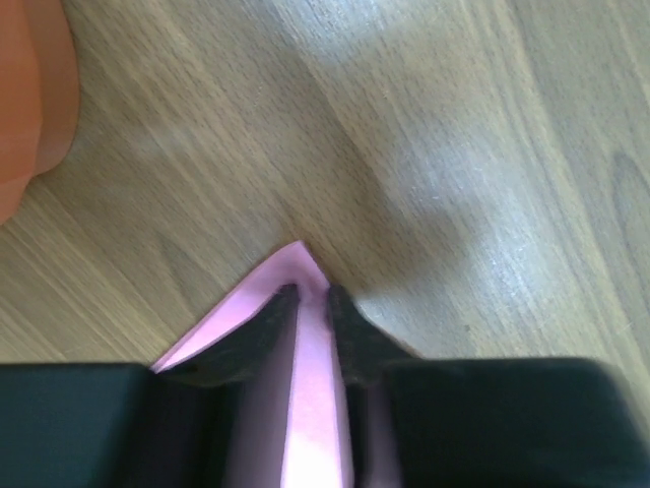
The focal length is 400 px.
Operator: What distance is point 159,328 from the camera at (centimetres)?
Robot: 16.5 centimetres
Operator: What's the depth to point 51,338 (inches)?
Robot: 6.8 inches
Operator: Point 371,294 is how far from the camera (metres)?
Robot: 0.149 metres
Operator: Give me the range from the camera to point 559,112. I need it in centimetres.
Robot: 11.9 centimetres
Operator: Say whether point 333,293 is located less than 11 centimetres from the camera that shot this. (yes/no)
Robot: no
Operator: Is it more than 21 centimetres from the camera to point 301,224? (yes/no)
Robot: no
